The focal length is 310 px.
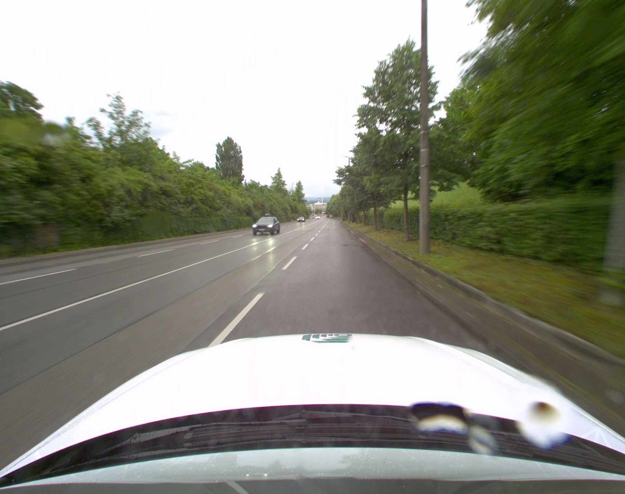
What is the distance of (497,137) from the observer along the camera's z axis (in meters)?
4.08

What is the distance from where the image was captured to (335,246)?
54.7ft

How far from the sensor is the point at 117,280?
8.17 m

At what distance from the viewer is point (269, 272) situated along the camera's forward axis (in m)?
9.02

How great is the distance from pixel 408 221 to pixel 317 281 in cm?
929

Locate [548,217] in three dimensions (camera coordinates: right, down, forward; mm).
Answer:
(4162, -519, 5245)

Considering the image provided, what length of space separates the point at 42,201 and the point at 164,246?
5.89 metres

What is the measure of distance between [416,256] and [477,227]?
1.81 meters

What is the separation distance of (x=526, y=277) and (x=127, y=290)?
7885 mm

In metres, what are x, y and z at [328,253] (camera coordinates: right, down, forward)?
(0.70, 0.26, 13.21)

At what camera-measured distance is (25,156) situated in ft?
40.0

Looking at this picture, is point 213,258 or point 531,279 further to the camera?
point 213,258

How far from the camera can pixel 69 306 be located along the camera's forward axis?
585 centimetres

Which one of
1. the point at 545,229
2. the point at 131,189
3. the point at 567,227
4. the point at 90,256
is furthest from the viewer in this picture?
the point at 131,189

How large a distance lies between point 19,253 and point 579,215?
1694 centimetres

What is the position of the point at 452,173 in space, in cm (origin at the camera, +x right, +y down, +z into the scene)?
(530, -275, 1120)

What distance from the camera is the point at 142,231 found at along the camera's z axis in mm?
19489

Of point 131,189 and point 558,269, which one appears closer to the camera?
point 558,269

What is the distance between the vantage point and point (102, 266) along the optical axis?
34.5 ft

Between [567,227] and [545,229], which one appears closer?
[567,227]

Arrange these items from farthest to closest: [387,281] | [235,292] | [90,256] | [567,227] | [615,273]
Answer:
[90,256], [387,281], [235,292], [567,227], [615,273]

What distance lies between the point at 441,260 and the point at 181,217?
21794 mm

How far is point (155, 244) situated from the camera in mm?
18938
